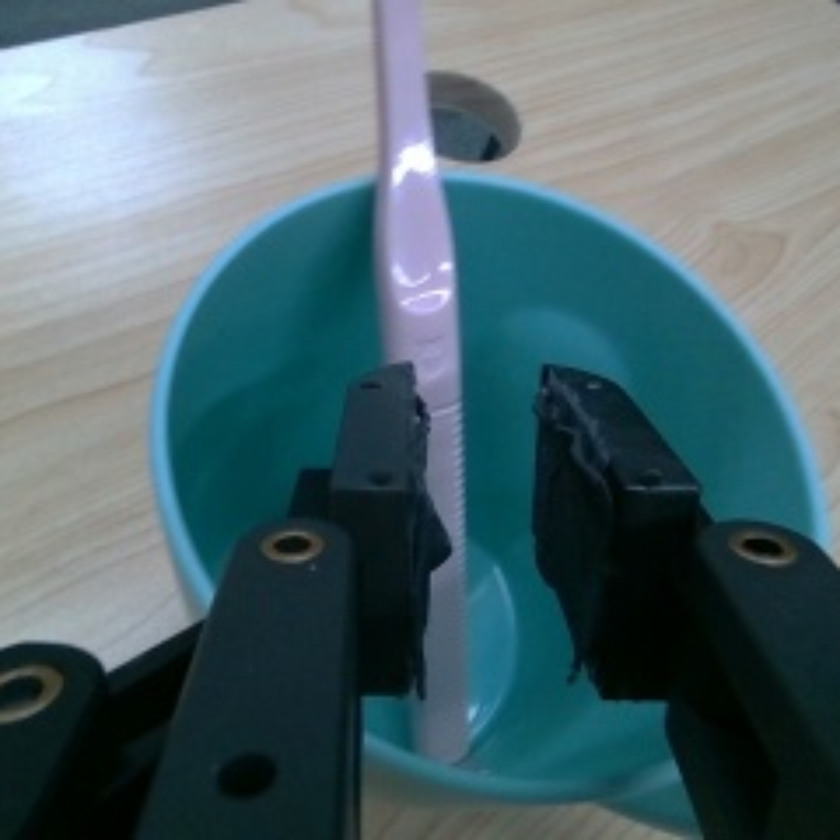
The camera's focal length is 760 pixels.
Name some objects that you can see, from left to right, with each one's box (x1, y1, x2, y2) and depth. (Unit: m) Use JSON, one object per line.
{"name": "teal plastic cup", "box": [150, 175, 830, 830], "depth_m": 0.127}
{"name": "pink toothbrush", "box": [374, 0, 469, 763], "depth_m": 0.120}

